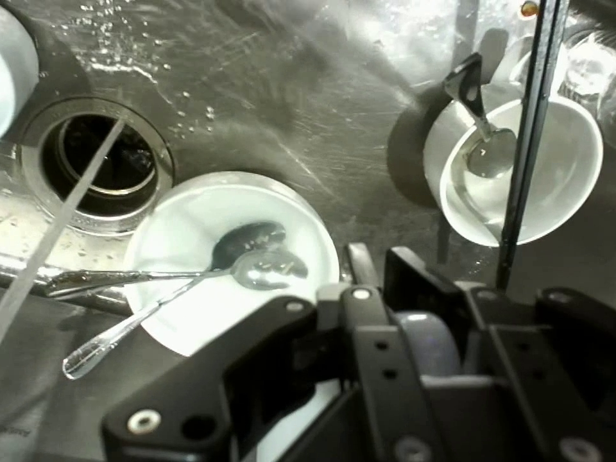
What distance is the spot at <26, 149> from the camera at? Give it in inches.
The depth is 14.1 in.
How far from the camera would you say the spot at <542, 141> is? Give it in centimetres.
That's 36.5 cm.
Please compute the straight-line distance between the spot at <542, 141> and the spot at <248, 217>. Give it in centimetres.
That's roughly 23.3 cm.
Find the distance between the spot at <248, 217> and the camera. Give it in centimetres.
Somewhere near 36.0 cm.
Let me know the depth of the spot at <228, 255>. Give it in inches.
Approximately 14.5 in.
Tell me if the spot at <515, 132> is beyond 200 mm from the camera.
Yep
